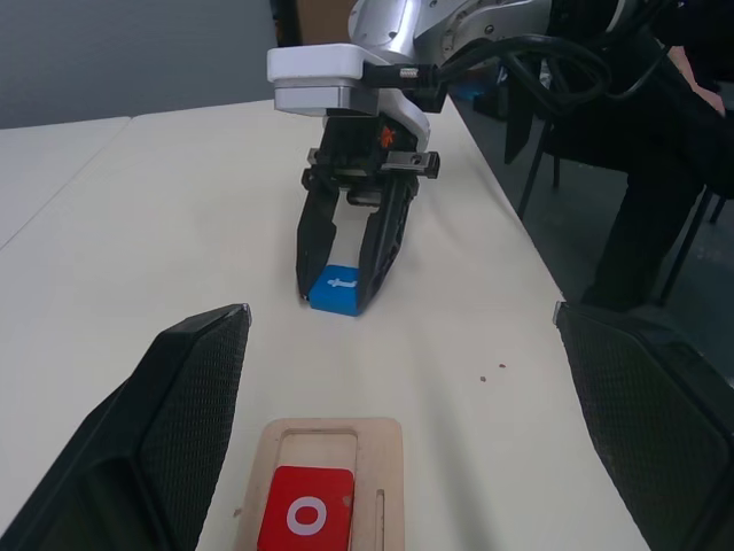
the surface at (365, 78) distance from viewpoint: 21 cm
farther object (the surface at (410, 325) | the surface at (325, 52)): the surface at (410, 325)
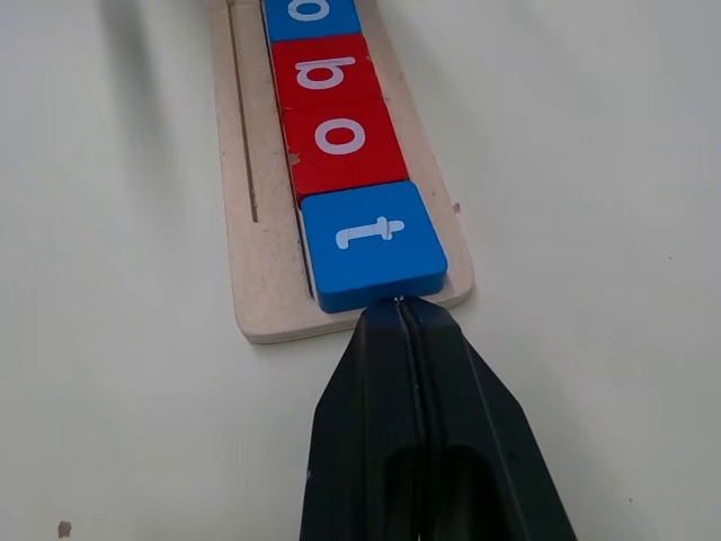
the surface at (257, 352) distance from viewpoint: 11 cm
farther object (the surface at (104, 100) | the surface at (319, 106)): the surface at (104, 100)
